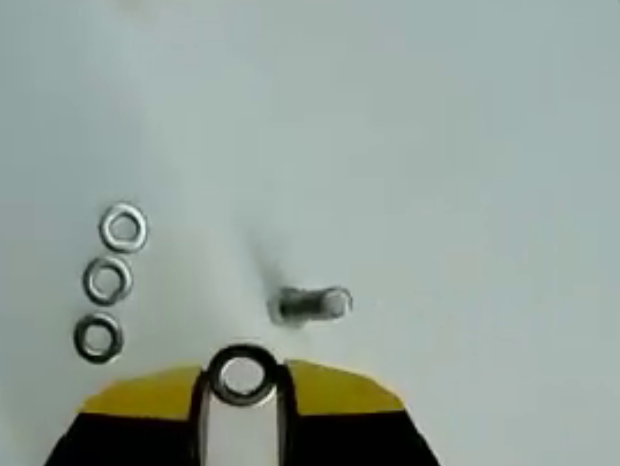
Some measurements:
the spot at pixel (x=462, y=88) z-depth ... 24 cm.
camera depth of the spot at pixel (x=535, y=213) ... 24 cm.
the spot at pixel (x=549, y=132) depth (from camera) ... 26 cm.
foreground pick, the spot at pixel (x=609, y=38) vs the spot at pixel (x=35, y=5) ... The spot at pixel (x=35, y=5).
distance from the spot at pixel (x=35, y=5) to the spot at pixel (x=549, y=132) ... 29 cm.
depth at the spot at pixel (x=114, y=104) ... 19 cm.
